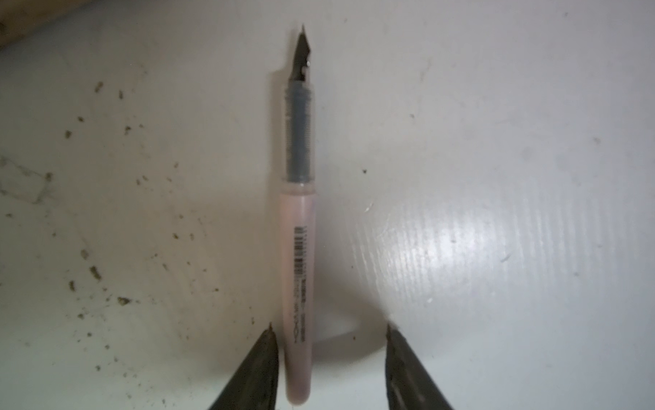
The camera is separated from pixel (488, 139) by 80 mm.
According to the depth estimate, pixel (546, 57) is 75 mm from the camera.
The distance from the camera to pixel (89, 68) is 77 mm.
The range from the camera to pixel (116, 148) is 83 mm.
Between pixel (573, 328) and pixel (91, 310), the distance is 192 mm.
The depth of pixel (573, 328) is 96 mm.
